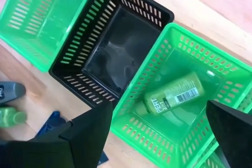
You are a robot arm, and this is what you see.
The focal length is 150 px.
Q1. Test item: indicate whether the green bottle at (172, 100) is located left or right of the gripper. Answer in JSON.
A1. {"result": "right"}

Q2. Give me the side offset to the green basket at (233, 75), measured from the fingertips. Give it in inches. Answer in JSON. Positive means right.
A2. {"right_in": 3.7}

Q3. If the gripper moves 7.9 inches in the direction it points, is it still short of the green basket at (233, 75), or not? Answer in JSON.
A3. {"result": false}

